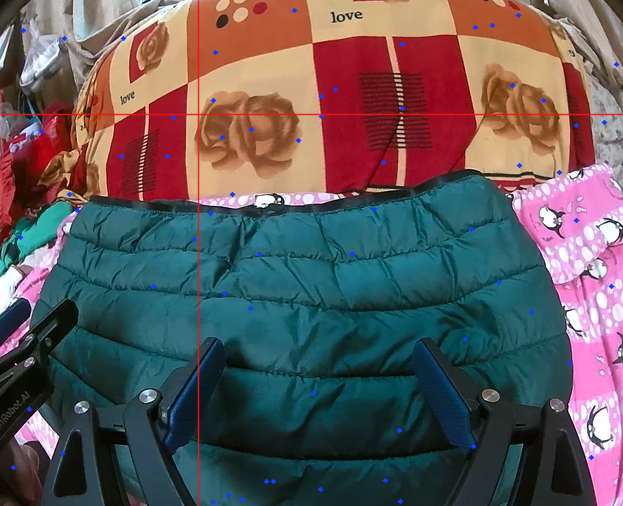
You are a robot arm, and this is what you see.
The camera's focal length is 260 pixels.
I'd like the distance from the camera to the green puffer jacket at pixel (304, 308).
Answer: Approximately 144 mm
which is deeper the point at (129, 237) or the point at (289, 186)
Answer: The point at (289, 186)
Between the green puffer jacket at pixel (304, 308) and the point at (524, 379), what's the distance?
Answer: Approximately 130 mm
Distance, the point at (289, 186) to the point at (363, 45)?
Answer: Approximately 284 mm
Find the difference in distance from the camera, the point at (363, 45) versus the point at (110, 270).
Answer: Approximately 153 mm
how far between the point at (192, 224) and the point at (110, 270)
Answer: Approximately 88 mm
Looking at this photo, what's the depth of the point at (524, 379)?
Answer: Approximately 89 mm
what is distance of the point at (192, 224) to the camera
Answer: Approximately 203 mm
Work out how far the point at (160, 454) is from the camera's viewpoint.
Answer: Approximately 43 mm
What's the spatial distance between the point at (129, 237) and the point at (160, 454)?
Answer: Approximately 215 mm
